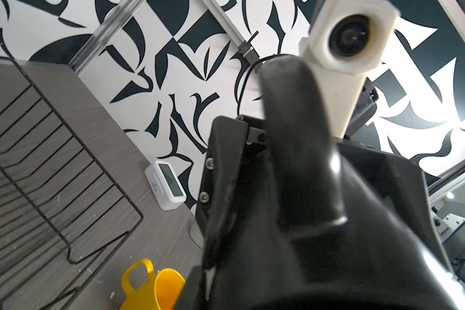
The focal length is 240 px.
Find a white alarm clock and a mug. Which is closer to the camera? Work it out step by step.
White alarm clock: pixel (160, 173), depth ~ 70.2 cm
Mug: pixel (148, 305), depth ~ 37.1 cm
Depths: 37.1 < 70.2
Answer: mug
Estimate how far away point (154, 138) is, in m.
0.830
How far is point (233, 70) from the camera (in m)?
0.761
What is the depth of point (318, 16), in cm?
12.1
